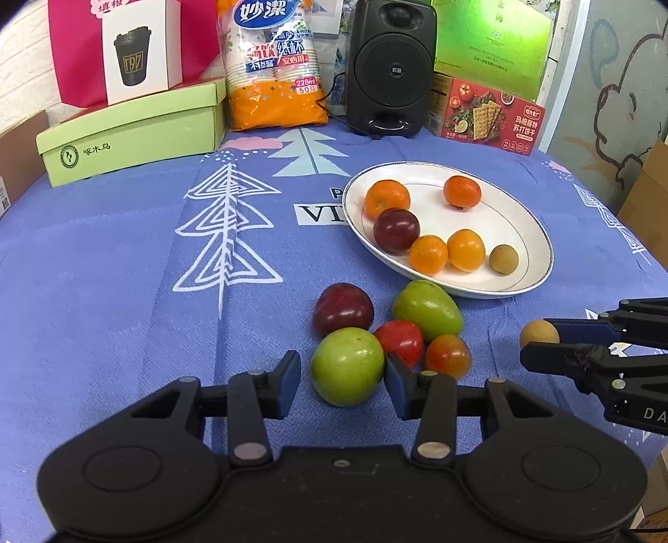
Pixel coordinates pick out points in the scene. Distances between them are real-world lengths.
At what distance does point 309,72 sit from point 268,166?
18.0 centimetres

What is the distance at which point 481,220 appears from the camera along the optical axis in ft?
0.98

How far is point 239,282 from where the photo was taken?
0.21 meters

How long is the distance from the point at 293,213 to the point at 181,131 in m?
0.20

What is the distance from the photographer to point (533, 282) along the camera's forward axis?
21.2 centimetres

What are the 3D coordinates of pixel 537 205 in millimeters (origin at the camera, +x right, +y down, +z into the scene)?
(270, -112, 357)

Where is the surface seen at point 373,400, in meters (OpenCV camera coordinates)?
(0.017, 0.062, 0.161)

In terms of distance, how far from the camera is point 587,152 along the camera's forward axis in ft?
2.12

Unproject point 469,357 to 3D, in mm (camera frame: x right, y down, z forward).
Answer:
(72, 40, 163)

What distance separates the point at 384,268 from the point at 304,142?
249 millimetres

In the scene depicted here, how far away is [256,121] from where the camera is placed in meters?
0.38

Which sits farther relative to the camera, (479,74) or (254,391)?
(479,74)

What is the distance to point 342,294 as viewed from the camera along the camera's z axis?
7.00 inches

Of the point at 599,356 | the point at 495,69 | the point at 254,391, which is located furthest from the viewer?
the point at 495,69

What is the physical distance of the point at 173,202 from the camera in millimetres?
262

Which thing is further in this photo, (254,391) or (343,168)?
(343,168)

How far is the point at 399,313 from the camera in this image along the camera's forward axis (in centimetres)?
18.6

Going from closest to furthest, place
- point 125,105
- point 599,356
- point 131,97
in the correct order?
point 599,356, point 125,105, point 131,97

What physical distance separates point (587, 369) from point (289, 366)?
0.479 feet

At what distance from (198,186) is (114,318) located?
0.17m

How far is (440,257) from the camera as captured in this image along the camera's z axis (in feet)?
0.72

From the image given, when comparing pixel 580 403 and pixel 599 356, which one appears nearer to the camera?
pixel 599 356

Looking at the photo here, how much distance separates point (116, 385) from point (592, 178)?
1.18 meters
